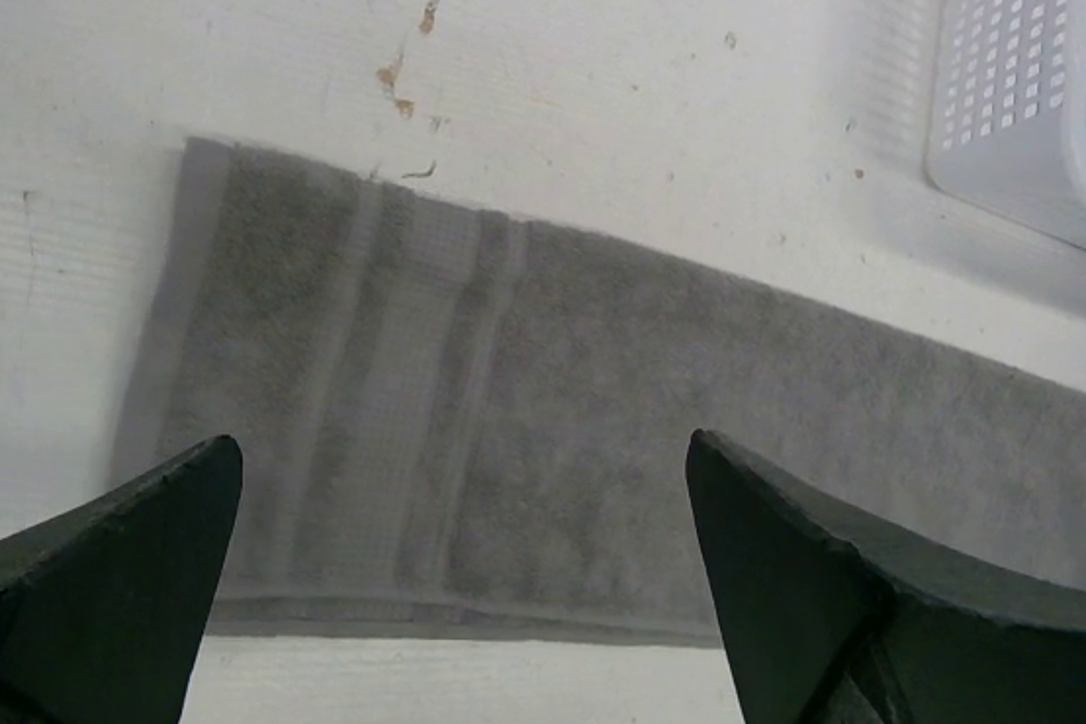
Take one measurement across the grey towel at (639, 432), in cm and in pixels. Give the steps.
Real span ≈ 18.1 cm
Edges: (588, 639), (683, 261)
Apparent span = √((683 − 588)² + (639 − 261)²) = 390 px
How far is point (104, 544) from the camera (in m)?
0.094
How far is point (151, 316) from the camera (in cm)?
27.4
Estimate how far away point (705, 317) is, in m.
0.375
